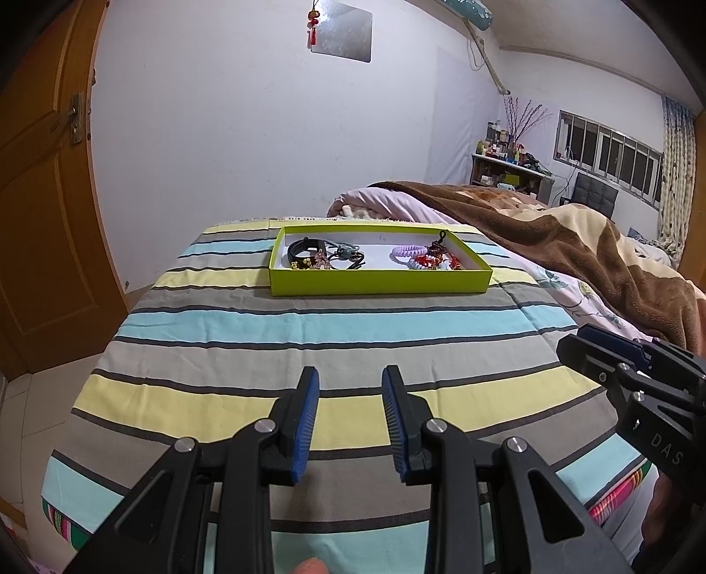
Please report the distance between the lens and the point at (450, 253).
43.0 centimetres

distance from camera to the green tray at pixel (380, 283)?
30.5 centimetres

Along the viewing direction, how far away is the point at (133, 317)?
24.8 centimetres

For the point at (567, 265) and the point at (551, 130), whose distance to the camera is larger?
the point at (551, 130)

The point at (351, 91) is further than the point at (264, 373) by how much?
96.7 centimetres

the camera and the point at (207, 376) less than 10 centimetres apart? (Y/N)
N

